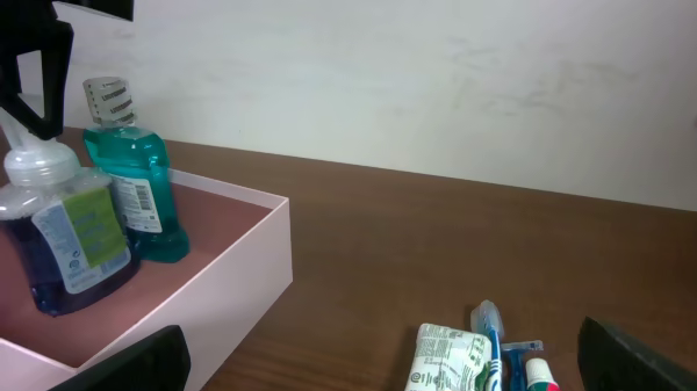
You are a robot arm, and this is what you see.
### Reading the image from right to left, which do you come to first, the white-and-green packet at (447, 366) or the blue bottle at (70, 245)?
The white-and-green packet.

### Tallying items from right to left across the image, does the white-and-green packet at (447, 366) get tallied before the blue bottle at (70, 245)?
Yes.

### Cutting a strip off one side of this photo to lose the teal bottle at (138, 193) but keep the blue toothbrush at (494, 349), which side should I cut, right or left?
Left.

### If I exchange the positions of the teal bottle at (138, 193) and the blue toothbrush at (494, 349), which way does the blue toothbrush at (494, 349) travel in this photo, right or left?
Left.

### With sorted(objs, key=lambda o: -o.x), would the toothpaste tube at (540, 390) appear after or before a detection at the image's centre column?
Before.

